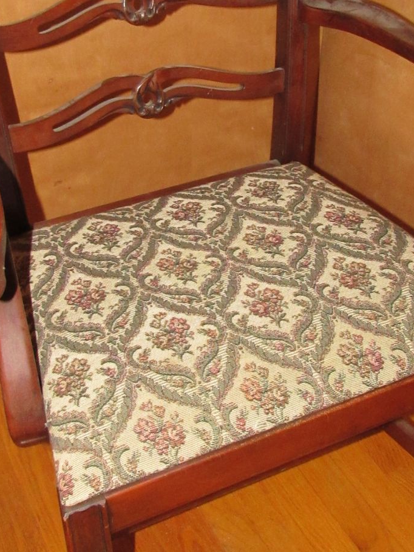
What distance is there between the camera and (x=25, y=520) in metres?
1.29

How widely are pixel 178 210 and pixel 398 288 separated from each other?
337mm

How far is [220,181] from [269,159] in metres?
0.32

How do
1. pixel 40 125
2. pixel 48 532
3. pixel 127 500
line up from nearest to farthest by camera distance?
pixel 127 500, pixel 40 125, pixel 48 532

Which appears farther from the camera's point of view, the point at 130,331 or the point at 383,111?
the point at 383,111

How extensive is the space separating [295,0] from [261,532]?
33.0 inches

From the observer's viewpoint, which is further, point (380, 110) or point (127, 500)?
point (380, 110)

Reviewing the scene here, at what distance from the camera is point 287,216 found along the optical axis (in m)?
1.10

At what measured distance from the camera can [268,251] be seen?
3.41 ft

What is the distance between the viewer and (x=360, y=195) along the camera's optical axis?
1506 millimetres

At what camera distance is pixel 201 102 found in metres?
1.45

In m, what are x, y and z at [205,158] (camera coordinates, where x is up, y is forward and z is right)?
(0.24, 1.53, 0.00)

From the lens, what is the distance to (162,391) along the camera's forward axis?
850 mm

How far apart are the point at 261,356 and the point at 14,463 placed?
0.67 meters

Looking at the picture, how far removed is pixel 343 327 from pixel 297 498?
0.51 meters

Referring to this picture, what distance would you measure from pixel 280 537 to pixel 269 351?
1.64ft

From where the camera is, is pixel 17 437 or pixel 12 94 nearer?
pixel 17 437

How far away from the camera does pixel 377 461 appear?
139 centimetres

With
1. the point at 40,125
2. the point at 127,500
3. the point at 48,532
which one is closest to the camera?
the point at 127,500

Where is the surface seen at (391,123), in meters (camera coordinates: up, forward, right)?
(0.27, 1.36, 0.33)

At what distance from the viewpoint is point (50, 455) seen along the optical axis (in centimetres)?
139

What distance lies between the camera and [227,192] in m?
1.16

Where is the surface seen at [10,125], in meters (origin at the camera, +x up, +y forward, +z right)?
(0.21, 1.06, -0.28)
